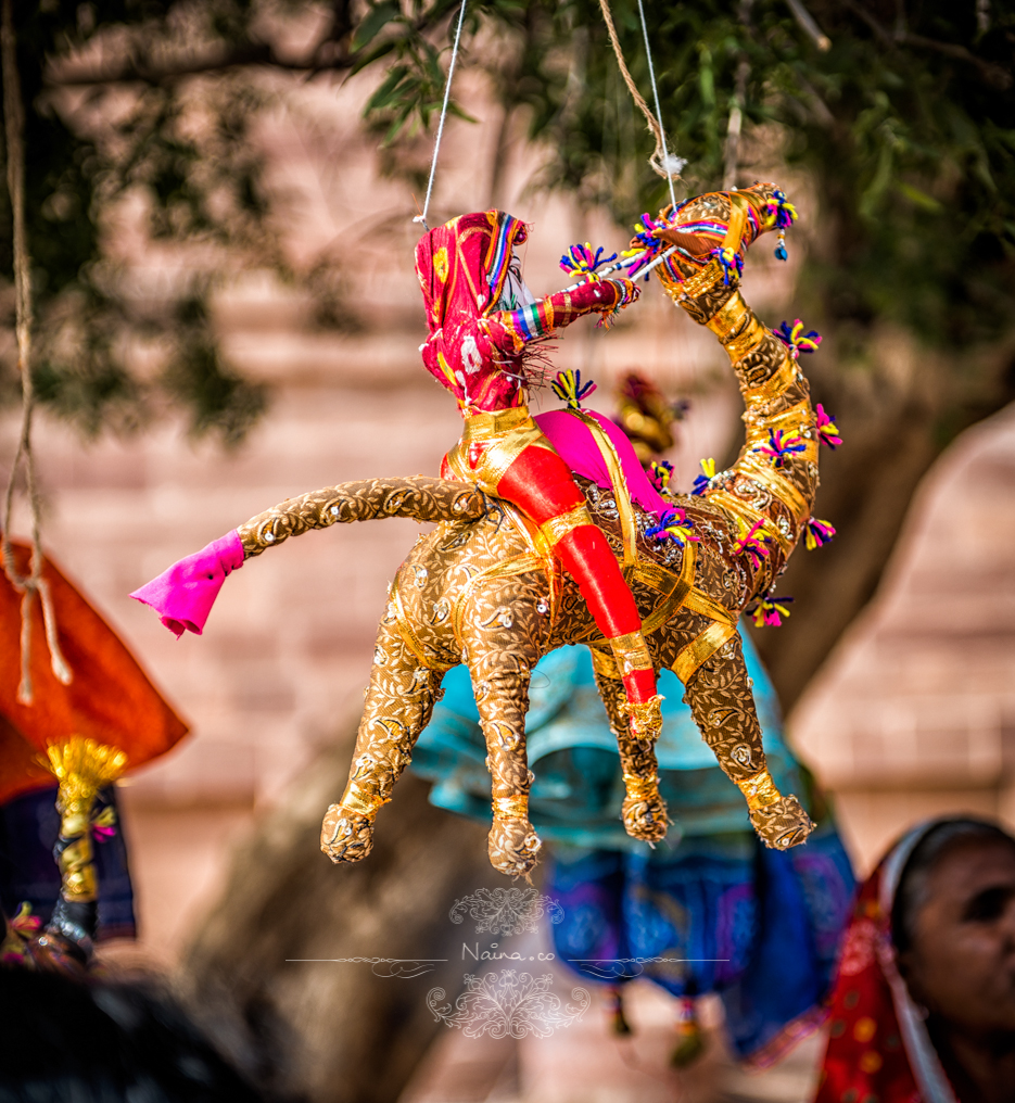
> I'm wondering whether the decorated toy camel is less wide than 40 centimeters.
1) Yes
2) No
1
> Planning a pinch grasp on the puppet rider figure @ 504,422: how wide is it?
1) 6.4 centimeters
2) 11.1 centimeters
2
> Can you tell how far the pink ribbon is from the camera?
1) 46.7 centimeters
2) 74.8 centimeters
2
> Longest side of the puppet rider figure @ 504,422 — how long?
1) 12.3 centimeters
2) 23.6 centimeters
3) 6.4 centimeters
2
